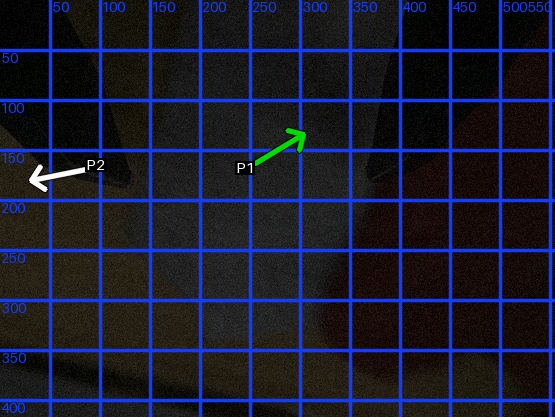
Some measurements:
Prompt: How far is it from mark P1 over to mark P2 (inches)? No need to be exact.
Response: 4

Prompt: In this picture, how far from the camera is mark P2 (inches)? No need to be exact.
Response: 5

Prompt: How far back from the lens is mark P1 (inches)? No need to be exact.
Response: 4

